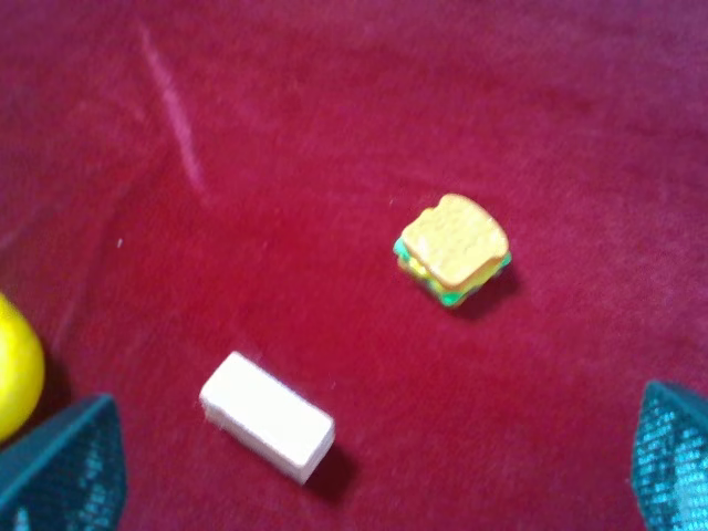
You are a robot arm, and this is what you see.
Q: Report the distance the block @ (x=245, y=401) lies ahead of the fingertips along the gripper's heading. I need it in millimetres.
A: 183 millimetres
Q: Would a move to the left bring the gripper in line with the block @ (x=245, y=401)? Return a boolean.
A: true
